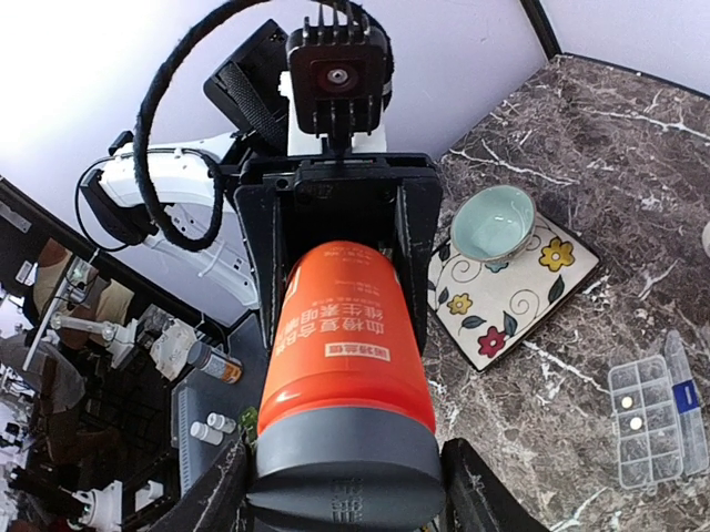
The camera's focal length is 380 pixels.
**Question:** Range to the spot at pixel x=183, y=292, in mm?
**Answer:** 778 mm

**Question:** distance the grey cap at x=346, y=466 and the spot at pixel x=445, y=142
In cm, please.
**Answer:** 78.0 cm

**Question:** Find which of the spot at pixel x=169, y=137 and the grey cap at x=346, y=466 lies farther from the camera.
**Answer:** the spot at pixel x=169, y=137

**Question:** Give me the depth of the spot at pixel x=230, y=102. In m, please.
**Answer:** 0.237 m

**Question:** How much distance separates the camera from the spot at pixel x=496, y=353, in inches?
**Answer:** 16.5 in

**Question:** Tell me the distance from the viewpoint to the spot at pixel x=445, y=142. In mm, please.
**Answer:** 758 mm

